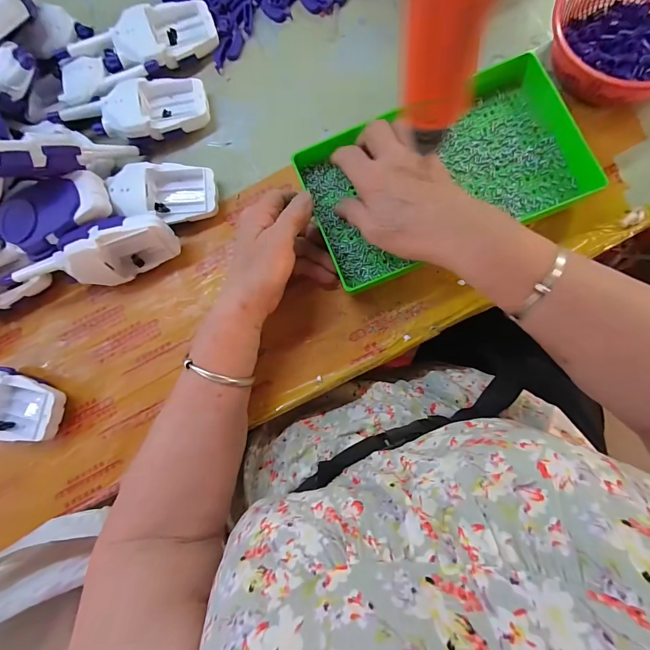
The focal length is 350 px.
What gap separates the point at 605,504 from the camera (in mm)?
166

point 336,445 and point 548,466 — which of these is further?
point 336,445

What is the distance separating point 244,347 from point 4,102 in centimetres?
38.1

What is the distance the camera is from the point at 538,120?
341 mm

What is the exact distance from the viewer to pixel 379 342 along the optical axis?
346 mm

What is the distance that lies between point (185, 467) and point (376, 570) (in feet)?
0.557

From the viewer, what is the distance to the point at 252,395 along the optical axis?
1.154 ft

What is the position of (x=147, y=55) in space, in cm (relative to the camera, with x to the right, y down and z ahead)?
(-19.0, -28.9, 37.3)

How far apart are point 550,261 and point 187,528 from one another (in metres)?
0.327

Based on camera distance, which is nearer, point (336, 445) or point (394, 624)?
point (394, 624)

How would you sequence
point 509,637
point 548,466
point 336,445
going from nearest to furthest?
point 509,637, point 548,466, point 336,445

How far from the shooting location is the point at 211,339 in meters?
0.290

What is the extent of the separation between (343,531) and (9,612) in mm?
354

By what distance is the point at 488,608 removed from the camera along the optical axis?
5.73 inches

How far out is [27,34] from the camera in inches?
15.06

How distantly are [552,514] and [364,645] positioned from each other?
100mm

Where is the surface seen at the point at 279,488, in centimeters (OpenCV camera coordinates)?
(-4.1, 14.6, 31.7)

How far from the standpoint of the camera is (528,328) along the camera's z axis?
0.898 ft

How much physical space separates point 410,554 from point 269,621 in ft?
0.238

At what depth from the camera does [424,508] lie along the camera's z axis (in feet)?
0.644

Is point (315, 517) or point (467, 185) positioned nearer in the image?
point (315, 517)

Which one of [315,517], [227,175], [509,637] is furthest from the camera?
[227,175]

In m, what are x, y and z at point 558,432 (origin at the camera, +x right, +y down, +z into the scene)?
(0.229, 0.105, 0.351)
